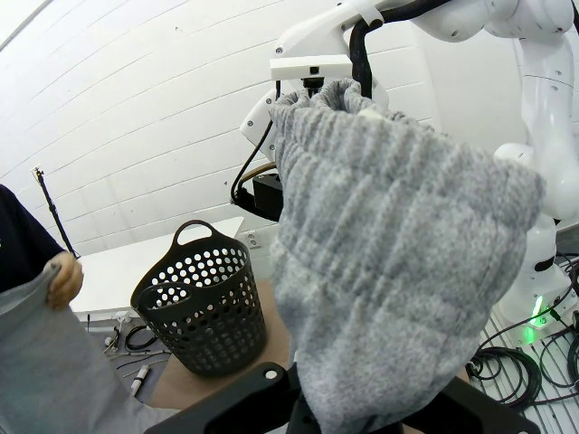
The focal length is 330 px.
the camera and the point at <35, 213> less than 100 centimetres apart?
no
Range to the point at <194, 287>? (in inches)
26.4
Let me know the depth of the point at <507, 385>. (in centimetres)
48.6
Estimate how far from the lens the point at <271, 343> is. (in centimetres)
62.6
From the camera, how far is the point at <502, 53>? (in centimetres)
129.8
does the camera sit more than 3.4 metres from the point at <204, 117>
no
